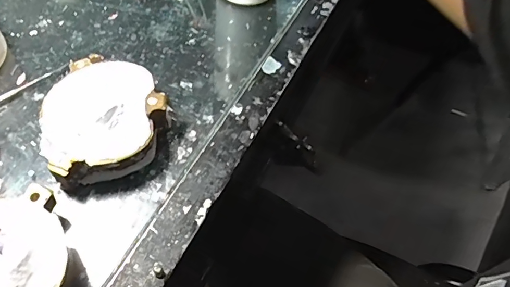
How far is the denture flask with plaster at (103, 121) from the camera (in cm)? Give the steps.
Edges: (96, 56), (96, 184)
Real span ≈ 10.7 cm
Span in pixels = 184 - 56 = 128 px
Focal length ≈ 410 px
Depth = focal length · real span / span in pixels = 410 · 10.7 / 128 = 34.3 cm
